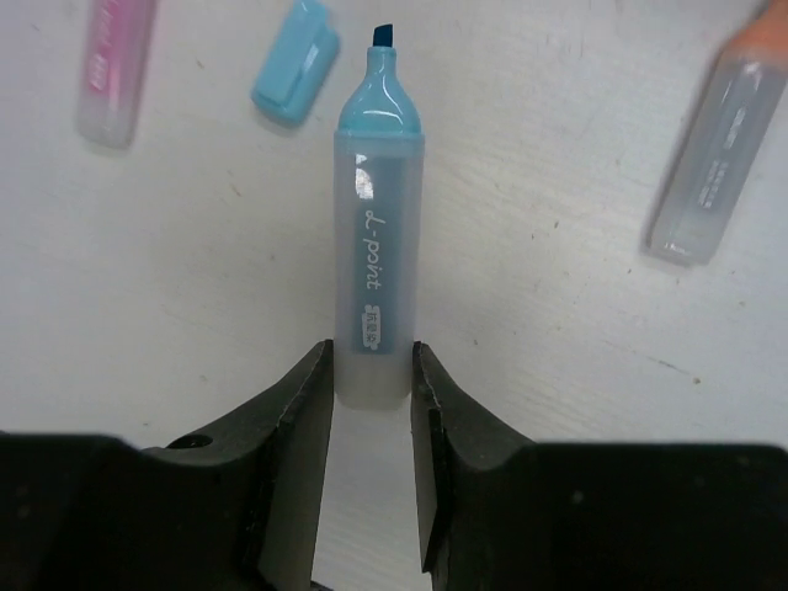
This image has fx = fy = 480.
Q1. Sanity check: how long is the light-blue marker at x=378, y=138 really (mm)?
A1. 103 mm

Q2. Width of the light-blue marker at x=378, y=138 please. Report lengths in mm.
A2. 22 mm

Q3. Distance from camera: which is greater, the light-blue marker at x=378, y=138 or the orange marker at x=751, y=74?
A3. the orange marker

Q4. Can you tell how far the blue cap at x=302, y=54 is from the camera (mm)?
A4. 187 mm

